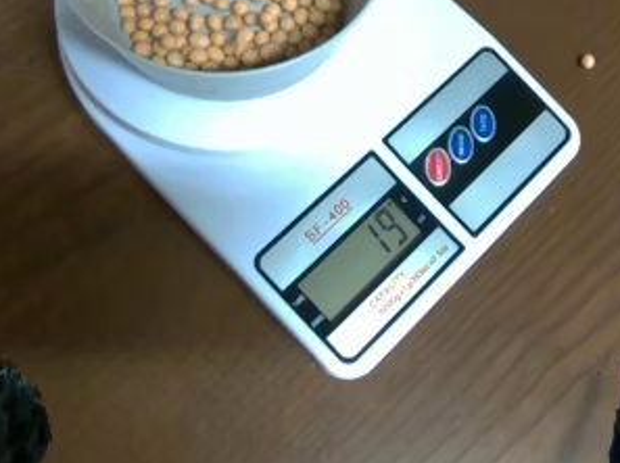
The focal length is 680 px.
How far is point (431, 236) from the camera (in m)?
0.28
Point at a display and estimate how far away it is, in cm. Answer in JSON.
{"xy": [383, 238], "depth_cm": 27.2}
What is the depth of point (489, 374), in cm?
27.5
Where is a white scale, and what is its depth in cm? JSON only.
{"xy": [351, 182], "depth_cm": 27.5}
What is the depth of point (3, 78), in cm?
30.0
